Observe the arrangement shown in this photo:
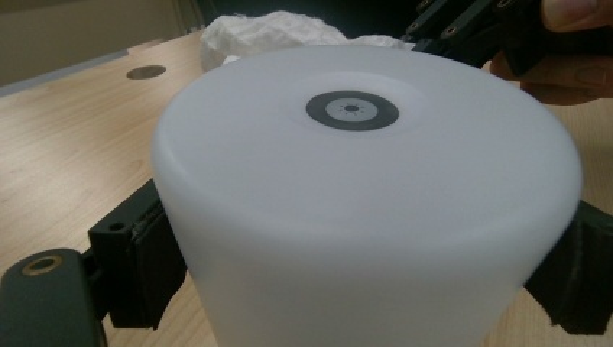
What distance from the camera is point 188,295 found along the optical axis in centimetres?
16.3

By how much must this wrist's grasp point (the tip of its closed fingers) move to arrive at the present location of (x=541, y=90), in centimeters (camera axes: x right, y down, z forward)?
(12.9, -5.1, 7.2)

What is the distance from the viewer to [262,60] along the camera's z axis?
0.084 meters

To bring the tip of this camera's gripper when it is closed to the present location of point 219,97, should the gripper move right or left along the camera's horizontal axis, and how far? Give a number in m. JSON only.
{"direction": "left", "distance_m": 0.029}

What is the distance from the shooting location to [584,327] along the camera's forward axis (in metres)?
0.070

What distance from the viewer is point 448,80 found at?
0.074 metres

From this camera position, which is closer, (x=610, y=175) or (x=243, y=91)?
(x=243, y=91)

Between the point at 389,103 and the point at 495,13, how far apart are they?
0.119 metres

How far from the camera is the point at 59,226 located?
0.201 meters

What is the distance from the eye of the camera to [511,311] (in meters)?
0.154

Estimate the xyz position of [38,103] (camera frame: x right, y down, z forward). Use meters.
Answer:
(-0.295, -0.077, 0.342)

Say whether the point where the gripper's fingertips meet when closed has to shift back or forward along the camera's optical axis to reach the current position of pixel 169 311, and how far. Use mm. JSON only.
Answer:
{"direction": "forward", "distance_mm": 46}

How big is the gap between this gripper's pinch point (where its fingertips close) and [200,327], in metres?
0.103

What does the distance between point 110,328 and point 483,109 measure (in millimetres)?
177

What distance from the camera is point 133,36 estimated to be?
1.483 metres

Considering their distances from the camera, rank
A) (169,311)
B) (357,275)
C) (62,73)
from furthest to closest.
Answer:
(62,73), (169,311), (357,275)

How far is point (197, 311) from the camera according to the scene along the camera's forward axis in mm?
157

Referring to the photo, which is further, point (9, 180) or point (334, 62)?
point (9, 180)

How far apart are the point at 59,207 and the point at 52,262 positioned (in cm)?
19.2

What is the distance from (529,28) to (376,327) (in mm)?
166

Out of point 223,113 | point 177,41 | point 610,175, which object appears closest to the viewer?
point 223,113

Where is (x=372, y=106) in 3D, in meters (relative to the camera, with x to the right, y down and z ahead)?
(0.014, -0.014, 0.066)

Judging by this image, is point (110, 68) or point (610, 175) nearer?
point (610, 175)

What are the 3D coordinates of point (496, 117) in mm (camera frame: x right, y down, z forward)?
(38, -11, 62)

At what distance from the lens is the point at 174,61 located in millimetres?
435

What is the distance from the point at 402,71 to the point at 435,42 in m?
0.094

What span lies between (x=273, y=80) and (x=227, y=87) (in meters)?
0.011
